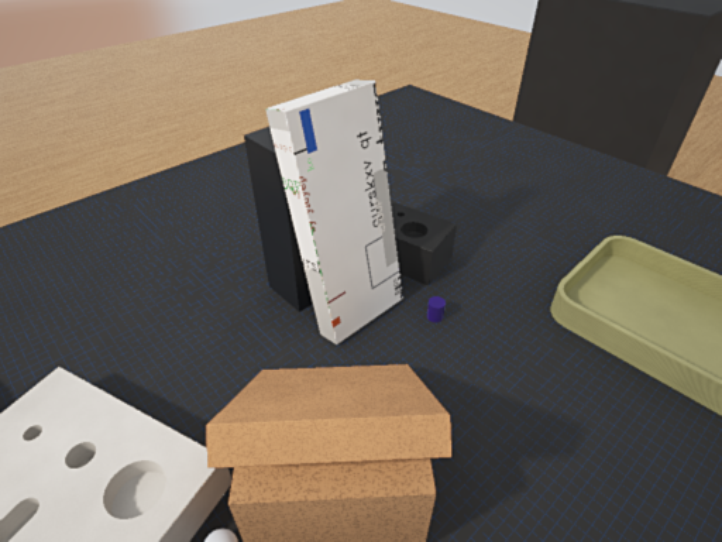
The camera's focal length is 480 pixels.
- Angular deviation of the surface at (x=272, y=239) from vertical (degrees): 0
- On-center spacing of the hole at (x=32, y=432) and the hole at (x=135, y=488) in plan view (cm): 9.1
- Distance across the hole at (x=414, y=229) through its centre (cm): 2.8
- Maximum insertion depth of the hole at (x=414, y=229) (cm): 1.2
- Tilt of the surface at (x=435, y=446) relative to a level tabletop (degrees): 47
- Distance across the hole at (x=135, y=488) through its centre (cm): 3.7
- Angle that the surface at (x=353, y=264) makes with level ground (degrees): 78
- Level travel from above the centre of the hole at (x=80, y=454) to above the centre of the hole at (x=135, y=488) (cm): 4.8
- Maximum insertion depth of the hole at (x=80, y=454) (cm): 1.9
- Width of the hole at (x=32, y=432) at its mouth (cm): 1.2
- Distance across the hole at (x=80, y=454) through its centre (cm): 1.9
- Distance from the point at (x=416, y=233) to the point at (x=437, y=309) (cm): 9.8
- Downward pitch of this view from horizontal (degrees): 41
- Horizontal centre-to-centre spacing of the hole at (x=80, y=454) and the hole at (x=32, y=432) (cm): 4.2
